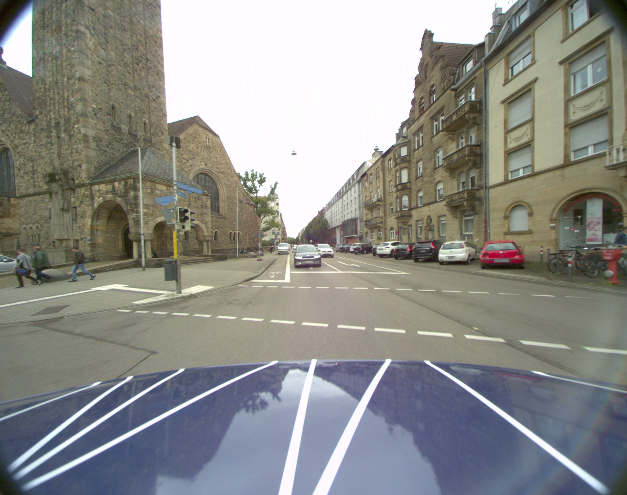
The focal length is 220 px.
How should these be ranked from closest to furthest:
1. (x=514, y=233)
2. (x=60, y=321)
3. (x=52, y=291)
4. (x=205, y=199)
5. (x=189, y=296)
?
1. (x=60, y=321)
2. (x=189, y=296)
3. (x=52, y=291)
4. (x=514, y=233)
5. (x=205, y=199)

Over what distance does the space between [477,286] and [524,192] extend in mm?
11694

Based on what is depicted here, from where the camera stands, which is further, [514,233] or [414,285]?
[514,233]

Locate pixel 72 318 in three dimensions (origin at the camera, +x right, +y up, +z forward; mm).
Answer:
(-6713, -1893, 6114)

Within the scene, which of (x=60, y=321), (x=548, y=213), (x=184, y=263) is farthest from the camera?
(x=184, y=263)

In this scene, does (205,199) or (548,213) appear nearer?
(548,213)

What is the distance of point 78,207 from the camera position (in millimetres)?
17901

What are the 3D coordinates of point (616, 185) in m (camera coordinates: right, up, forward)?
(14.62, 3.15, 10.67)

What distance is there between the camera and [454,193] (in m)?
21.2

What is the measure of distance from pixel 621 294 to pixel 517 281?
8.83ft

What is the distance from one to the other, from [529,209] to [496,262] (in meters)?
7.25

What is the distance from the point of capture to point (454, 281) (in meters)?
9.41

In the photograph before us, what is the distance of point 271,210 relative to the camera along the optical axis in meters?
65.0

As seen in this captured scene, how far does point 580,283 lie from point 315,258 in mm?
12444

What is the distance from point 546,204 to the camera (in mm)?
13610

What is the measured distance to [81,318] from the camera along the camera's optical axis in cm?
604

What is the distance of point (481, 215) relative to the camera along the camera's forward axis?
59.8 ft

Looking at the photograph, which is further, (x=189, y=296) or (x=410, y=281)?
(x=410, y=281)

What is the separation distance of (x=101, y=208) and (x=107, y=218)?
1248 mm

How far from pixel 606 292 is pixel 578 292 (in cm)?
67

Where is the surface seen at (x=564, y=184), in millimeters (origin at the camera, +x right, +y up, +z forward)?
(14382, 3752, 12692)

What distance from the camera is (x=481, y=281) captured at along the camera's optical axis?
908 centimetres

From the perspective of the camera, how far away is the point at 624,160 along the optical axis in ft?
34.1
